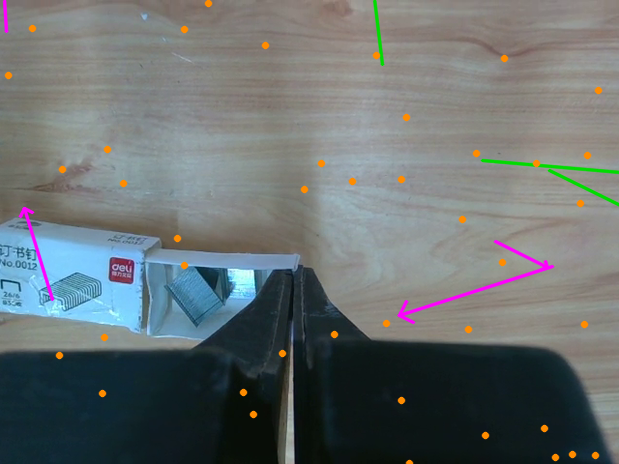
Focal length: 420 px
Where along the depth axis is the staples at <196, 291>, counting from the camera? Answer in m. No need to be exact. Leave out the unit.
0.14
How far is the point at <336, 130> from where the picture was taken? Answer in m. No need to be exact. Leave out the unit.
0.15
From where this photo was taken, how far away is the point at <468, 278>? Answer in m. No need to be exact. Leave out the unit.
0.17
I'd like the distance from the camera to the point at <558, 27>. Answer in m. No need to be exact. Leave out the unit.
0.14
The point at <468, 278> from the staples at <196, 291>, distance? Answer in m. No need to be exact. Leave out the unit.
0.11
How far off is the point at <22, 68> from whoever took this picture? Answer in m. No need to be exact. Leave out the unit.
0.13
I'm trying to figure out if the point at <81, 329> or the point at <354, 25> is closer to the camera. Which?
point at <354, 25>
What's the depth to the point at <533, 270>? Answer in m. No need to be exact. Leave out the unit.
0.17
